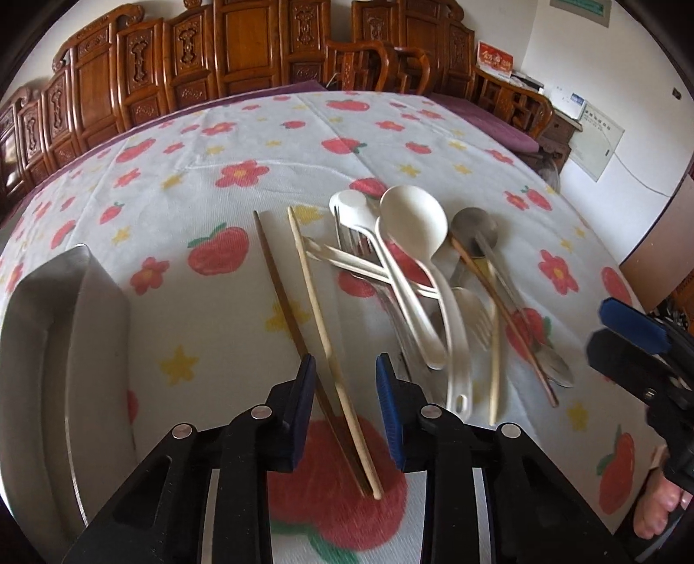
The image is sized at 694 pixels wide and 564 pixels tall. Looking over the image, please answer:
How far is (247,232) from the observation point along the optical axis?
0.191m

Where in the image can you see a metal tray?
(57,347)

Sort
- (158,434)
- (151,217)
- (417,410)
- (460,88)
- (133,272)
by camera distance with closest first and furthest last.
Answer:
1. (417,410)
2. (158,434)
3. (133,272)
4. (151,217)
5. (460,88)

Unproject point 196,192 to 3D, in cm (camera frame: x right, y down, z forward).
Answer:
(-14.7, -10.1, 21.8)

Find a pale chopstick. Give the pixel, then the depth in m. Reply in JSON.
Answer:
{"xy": [315, 304], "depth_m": 0.159}

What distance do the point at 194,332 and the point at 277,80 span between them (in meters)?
1.143

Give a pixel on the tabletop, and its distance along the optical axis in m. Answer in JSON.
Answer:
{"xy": [243, 130], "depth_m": 0.304}

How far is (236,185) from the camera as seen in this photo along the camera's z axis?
225mm

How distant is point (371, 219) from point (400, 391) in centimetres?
12.3

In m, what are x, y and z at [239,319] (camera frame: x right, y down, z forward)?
(-0.064, 0.015, 0.151)

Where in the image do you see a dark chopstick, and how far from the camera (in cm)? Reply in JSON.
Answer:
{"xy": [284, 304], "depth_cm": 16.0}

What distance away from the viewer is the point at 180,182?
229mm

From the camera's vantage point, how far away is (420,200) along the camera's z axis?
7.69 inches

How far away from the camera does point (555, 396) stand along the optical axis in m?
0.125

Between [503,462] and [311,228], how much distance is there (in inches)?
7.37

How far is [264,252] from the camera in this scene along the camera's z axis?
181 millimetres

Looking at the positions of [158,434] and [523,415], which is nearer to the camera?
[158,434]

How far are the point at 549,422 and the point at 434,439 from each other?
0.133 meters

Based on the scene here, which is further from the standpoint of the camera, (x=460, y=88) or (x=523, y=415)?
(x=460, y=88)

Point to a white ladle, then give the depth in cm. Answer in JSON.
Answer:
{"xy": [414, 221], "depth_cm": 19.3}

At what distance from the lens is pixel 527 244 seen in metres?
0.218

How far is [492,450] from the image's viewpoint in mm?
61
